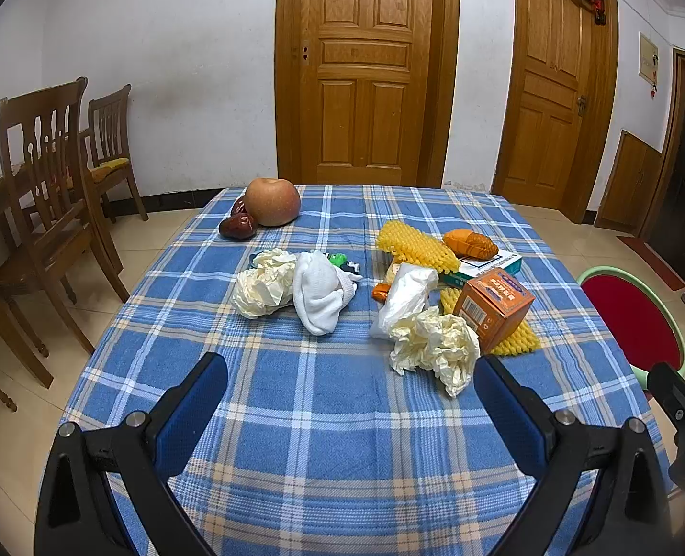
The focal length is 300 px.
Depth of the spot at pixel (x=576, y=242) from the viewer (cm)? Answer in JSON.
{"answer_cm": 153.7}
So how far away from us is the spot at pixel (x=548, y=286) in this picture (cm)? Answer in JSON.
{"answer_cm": 29.2}
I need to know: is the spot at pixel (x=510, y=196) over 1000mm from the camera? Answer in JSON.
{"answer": true}
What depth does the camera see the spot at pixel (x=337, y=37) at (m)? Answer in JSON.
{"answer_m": 1.294}
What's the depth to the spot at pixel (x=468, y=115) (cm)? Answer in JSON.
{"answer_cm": 137.4}
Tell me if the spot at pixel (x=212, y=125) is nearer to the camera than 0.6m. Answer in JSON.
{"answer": false}
